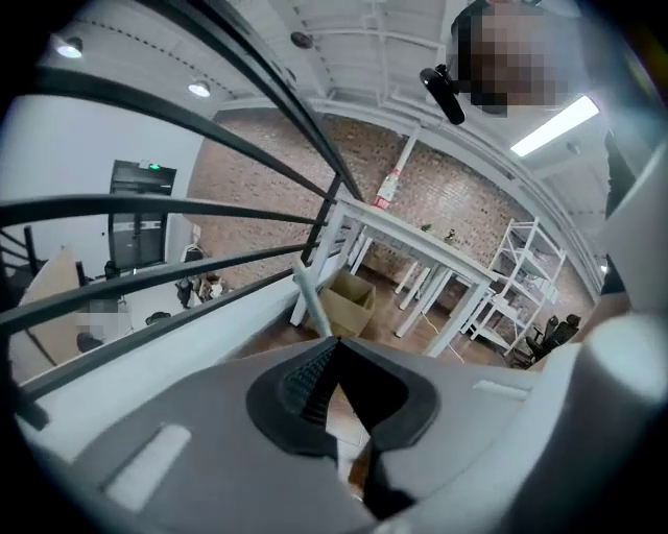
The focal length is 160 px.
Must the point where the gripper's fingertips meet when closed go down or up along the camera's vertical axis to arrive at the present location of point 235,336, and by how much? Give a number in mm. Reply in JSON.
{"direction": "down", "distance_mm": 266}

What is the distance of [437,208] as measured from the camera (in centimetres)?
211.1

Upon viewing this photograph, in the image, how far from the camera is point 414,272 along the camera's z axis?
2370mm

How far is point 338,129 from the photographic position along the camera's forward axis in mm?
2266

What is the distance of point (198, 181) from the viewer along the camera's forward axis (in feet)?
11.126

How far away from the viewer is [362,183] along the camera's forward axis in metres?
2.359

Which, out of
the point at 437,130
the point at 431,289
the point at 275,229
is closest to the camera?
the point at 431,289

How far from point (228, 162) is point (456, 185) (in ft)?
15.676

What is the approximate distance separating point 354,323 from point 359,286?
427 mm

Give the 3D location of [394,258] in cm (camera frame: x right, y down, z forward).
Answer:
(91.7, -7.4, 242.0)

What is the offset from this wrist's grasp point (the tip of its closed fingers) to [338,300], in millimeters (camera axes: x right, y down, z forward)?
(5, 145, 695)

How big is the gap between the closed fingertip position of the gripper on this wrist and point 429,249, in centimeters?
63.3

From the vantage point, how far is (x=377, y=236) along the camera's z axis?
1.005m

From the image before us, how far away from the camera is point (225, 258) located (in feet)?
1.518

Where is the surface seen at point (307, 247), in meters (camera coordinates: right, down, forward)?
(-0.196, -0.103, 1.057)

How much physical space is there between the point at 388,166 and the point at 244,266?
345.8cm

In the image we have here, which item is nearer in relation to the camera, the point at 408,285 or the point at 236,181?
the point at 408,285

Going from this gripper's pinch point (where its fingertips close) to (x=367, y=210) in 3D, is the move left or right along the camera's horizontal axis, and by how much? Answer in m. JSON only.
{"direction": "right", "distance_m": 0.122}

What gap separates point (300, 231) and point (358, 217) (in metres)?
2.291

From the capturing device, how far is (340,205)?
0.677 meters

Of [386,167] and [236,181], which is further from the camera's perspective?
[236,181]

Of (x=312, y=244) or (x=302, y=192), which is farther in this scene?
(x=302, y=192)

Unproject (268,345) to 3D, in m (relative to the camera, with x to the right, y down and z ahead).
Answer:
(-0.327, 0.404, 0.680)

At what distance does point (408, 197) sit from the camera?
7.240ft

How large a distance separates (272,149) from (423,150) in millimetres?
2771

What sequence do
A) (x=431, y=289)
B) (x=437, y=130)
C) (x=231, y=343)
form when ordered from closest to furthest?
(x=231, y=343), (x=431, y=289), (x=437, y=130)

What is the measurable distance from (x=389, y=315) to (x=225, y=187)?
427.6 centimetres
